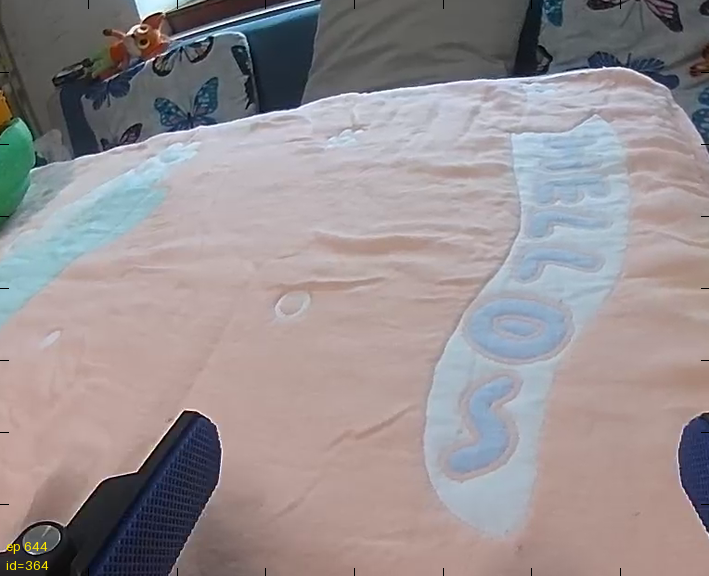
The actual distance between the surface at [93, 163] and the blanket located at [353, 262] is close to 61.0 cm.
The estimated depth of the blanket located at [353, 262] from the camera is 38.9 cm.
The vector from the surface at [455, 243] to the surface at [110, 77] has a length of 152.2 cm.
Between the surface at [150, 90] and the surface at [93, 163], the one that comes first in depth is the surface at [93, 163].
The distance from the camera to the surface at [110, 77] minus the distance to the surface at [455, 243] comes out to 114.8 cm.
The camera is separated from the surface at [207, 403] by 31.4 cm.
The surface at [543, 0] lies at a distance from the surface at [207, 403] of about 120.7 cm.
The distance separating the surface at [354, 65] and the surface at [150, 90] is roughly 60.0 cm.
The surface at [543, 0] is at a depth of 114.0 cm.
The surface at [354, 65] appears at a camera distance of 125.0 cm.
